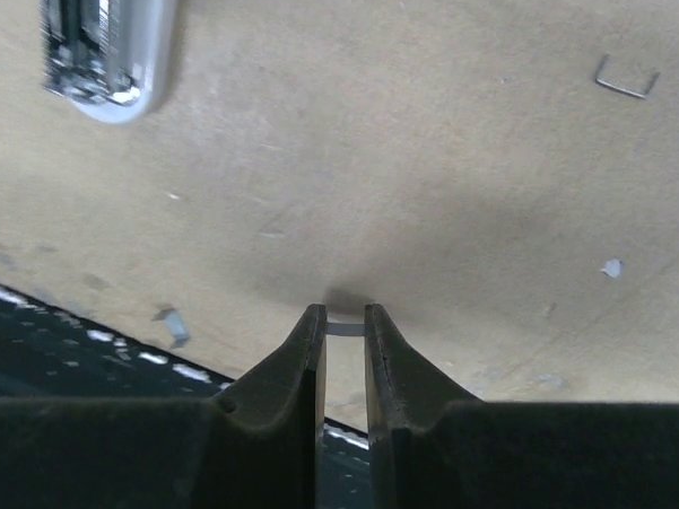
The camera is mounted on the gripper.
Q1. For this image, determine the depth of point [241, 184].
a: 683 mm
b: 311 mm
c: 142 mm
d: 1498 mm
A1. c

Q2. How much more depth does point [80, 205] have than point [420, 81]?
a: 82 mm
b: 24 mm
c: 54 mm
d: 36 mm
A2. d

Q3. For this image, determine the depth of point [129, 82].
a: 122 mm
b: 214 mm
A3. a

Q4. Find the depth of point [129, 473].
a: 31 mm
b: 274 mm
c: 65 mm
d: 133 mm
A4. a

Q5. How far from the camera would you say point [131, 287] is?
a: 245 mm
b: 168 mm
A5. b

